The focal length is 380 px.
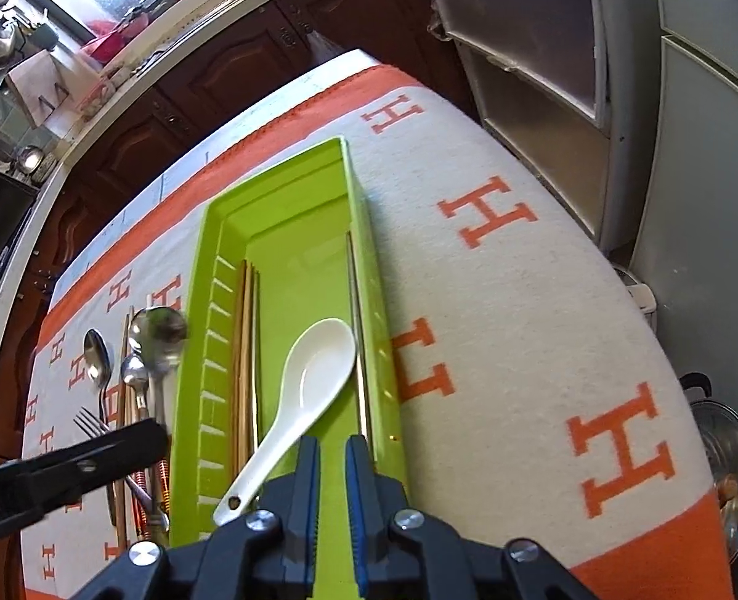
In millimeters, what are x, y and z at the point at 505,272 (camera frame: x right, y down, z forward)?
(73, -16, 193)

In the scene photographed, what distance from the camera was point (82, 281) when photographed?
448 millimetres

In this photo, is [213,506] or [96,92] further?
[96,92]

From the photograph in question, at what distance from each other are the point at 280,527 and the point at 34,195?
45.70 inches

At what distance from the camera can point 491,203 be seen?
0.714 feet

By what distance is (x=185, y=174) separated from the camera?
44.2 cm

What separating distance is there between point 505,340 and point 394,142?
185 millimetres

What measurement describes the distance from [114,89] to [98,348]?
3.883ft

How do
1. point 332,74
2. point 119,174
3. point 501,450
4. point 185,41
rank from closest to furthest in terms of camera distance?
point 501,450
point 332,74
point 185,41
point 119,174

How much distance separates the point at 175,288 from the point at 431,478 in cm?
27.2

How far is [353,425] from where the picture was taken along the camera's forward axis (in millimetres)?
180

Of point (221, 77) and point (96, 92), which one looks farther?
point (96, 92)

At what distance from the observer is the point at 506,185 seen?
22.0cm

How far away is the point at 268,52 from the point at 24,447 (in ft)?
3.226

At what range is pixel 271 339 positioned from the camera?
0.758 ft

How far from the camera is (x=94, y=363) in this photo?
296 millimetres

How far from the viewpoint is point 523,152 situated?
0.902 metres

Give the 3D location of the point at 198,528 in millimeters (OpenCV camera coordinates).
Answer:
(-86, 116, 152)

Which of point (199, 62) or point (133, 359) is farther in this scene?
point (199, 62)

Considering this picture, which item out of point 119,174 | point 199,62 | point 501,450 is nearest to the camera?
point 501,450

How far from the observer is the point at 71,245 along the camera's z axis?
28.00 inches

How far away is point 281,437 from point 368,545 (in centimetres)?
12.4

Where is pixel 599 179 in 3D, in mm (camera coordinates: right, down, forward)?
(450, -245, 610)
